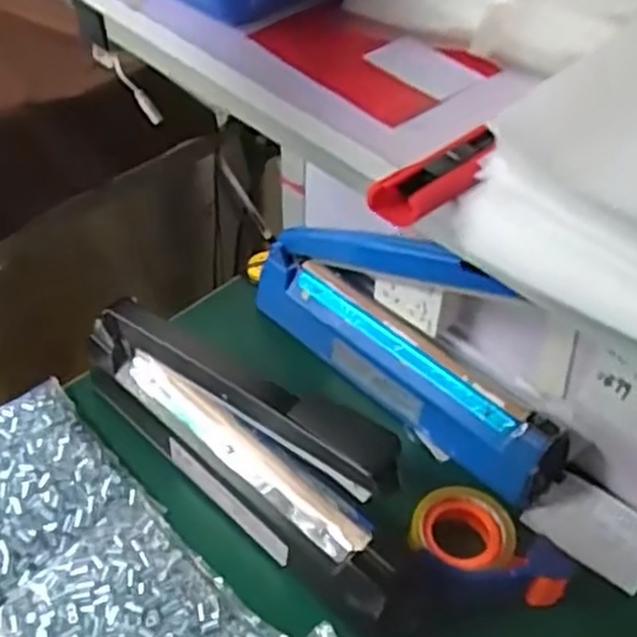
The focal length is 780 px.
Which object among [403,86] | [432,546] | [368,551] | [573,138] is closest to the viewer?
[573,138]

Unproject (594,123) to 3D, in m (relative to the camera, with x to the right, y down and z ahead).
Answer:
(0.133, -0.093, 0.391)

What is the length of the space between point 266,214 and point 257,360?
20.6 cm

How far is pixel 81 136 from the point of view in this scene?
3.022ft

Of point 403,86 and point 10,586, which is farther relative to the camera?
point 10,586

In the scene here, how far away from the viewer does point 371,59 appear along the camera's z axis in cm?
51.7

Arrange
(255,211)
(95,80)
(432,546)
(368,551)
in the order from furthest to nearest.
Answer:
(255,211), (95,80), (432,546), (368,551)

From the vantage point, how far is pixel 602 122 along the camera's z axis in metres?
0.390

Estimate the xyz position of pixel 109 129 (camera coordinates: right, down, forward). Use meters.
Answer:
(-0.248, -0.224, 0.924)

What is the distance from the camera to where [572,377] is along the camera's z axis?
2.525ft

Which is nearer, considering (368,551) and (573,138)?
(573,138)

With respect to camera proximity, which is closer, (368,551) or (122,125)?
(368,551)

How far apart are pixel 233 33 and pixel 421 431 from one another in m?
0.471

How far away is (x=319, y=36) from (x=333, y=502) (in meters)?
0.378

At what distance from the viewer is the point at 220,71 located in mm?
520

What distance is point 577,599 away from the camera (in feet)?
2.415

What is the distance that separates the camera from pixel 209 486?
0.760 meters

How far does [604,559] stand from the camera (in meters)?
0.758

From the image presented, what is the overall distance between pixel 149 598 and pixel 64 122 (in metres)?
0.547

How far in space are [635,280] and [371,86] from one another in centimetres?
22.3

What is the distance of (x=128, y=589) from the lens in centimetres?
67.8

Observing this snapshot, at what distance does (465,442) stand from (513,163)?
47.0cm

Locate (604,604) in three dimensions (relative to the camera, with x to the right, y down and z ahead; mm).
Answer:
(269, 269, 734)
